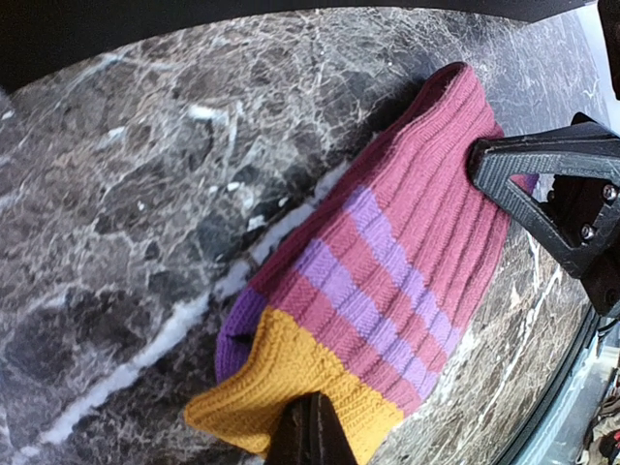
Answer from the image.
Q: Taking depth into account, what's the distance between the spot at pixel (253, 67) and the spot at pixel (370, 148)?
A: 4.4 cm
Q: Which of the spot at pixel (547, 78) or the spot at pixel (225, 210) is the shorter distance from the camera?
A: the spot at pixel (225, 210)
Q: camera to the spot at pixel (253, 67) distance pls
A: 9.0 cm
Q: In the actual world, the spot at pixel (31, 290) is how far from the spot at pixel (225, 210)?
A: 5.6 cm
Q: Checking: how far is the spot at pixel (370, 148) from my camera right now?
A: 10.1 cm
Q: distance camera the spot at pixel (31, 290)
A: 6.3 cm
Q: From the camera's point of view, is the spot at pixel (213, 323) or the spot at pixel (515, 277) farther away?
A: the spot at pixel (515, 277)
